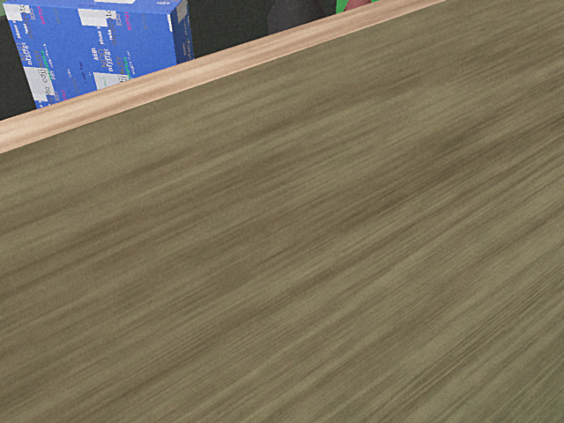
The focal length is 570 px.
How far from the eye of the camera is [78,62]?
2.345 feet

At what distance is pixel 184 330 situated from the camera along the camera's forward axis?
28.2 centimetres

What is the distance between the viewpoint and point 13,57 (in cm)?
117.1

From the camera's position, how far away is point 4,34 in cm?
113.8

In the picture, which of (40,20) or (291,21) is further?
(291,21)

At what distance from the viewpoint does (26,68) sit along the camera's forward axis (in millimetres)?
736

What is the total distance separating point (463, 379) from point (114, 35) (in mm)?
572

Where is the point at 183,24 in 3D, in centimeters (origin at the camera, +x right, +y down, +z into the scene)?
(-12.1, -23.0, 69.8)

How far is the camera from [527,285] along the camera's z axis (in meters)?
0.607

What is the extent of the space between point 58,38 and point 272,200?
0.545m

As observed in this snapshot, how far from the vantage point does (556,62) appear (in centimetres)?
38.0

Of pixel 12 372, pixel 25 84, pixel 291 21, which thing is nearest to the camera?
pixel 12 372

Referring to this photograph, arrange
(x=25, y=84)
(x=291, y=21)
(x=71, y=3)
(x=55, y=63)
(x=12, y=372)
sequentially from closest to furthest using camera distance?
(x=12, y=372) < (x=71, y=3) < (x=55, y=63) < (x=291, y=21) < (x=25, y=84)

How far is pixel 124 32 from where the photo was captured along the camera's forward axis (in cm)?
67.6

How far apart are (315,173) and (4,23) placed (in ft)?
3.535

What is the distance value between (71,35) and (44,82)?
88 millimetres

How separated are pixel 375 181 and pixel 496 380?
535mm

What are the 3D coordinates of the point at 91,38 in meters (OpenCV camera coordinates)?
(-0.231, -0.210, 0.690)

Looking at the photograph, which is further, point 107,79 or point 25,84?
point 25,84

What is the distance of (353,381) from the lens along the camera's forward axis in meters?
0.448

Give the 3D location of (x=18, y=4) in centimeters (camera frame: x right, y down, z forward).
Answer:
(-31.5, -24.7, 67.9)

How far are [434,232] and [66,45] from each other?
1.734 feet
